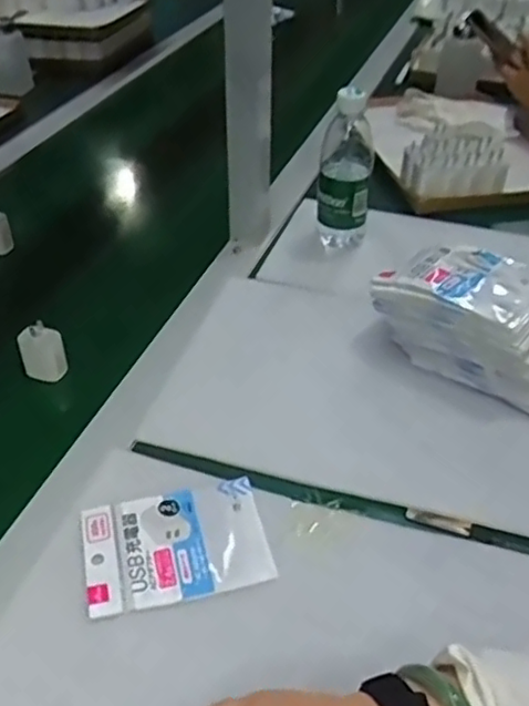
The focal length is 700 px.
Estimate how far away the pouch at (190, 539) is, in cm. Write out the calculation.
Endpoints: (83, 568), (264, 529)
Real size ≈ 14.3 cm
Size in the image = √((264 - 83)² + (568 - 529)²) = 185 px
Depth = focal length × real size / size in the image = 700 × 14.3 / 185 = 54.1 cm
